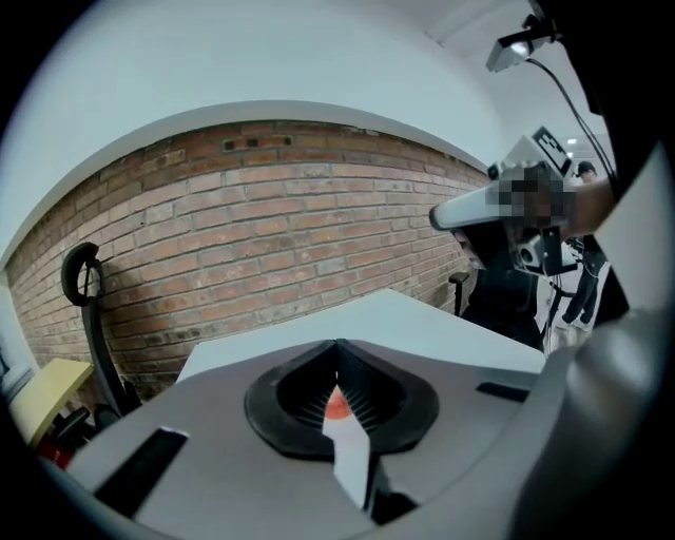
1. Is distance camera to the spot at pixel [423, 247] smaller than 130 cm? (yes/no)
Yes.
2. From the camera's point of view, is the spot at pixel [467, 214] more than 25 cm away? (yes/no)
No.
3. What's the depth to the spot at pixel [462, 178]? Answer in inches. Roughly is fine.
34
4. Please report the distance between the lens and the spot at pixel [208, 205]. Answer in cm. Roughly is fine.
38
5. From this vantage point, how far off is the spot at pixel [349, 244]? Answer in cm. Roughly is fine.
59
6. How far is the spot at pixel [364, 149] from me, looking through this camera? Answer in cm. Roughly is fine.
55
